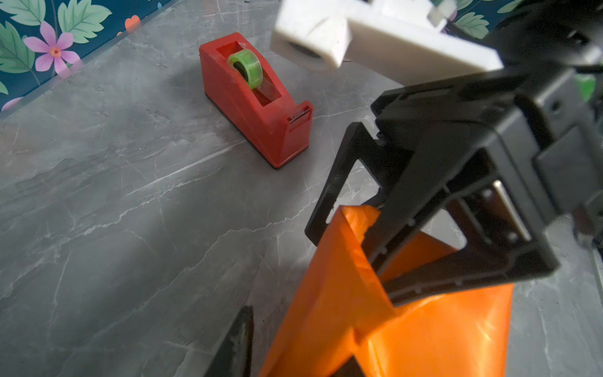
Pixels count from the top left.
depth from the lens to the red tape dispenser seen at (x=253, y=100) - 10 inches
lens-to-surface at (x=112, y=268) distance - 8 inches
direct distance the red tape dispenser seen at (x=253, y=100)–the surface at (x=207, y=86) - 3 inches
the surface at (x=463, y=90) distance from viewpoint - 4 inches
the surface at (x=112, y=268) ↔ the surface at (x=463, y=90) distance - 11 inches
